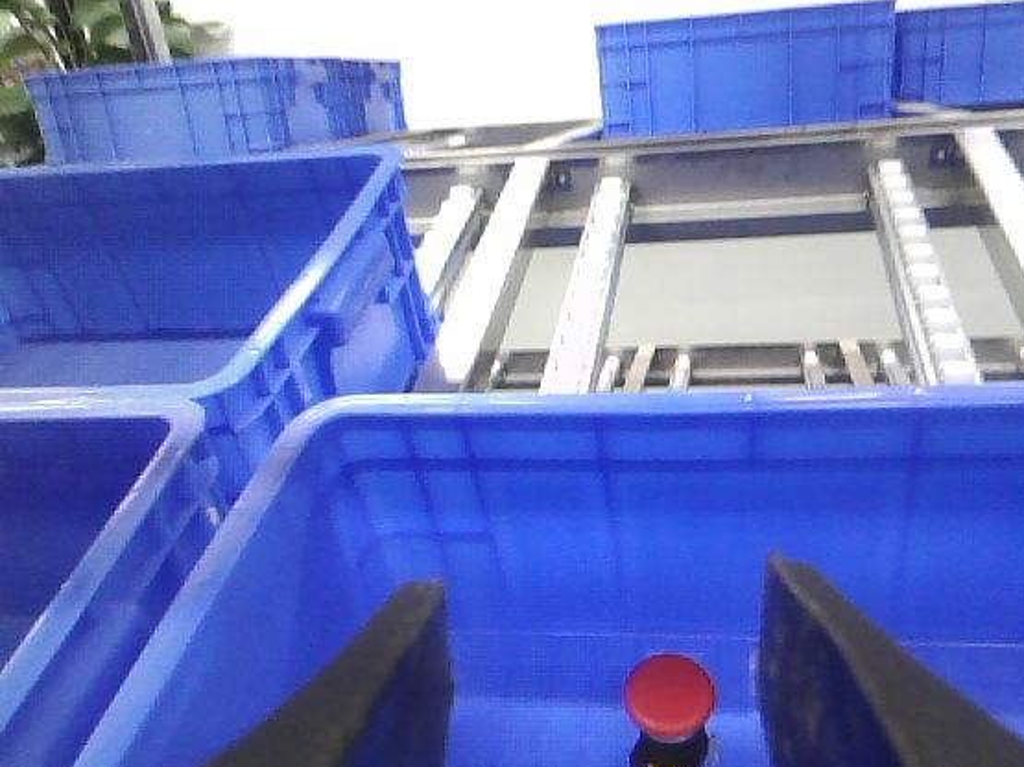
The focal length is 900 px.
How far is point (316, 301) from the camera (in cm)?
53.6
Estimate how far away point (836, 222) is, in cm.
98.9
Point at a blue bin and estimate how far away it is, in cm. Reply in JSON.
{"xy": [999, 522], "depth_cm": 41.4}
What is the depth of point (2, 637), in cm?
53.7
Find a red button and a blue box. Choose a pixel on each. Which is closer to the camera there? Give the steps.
Red button: pixel (670, 696), depth ≈ 38.1 cm
Blue box: pixel (794, 65), depth ≈ 125.9 cm
Depths: 38.1 < 125.9
Closer: red button
